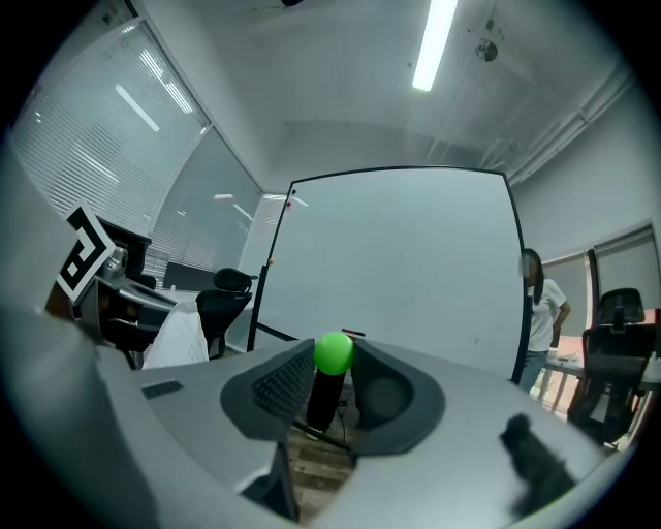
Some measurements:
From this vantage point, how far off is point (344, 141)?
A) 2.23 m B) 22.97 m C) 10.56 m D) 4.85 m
A) 2.23 m
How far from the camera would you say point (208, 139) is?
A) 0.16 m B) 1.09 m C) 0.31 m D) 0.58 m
B) 1.09 m
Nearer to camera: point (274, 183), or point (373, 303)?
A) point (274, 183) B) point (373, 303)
B) point (373, 303)
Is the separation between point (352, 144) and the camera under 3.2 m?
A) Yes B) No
A) Yes
